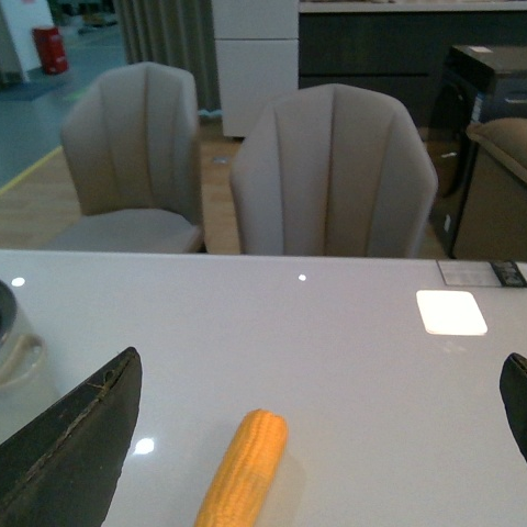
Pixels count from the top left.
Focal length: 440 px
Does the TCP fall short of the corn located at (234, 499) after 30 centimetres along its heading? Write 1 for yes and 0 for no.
0

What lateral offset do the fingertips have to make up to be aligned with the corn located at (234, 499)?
5.0 centimetres to the left

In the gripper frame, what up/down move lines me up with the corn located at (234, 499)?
27.4 centimetres down

